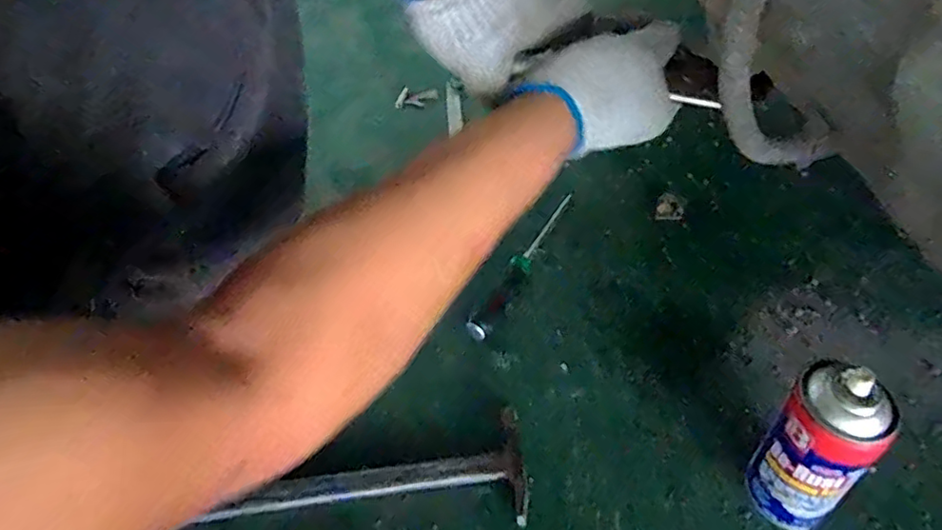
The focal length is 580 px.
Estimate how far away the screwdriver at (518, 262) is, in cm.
69.2
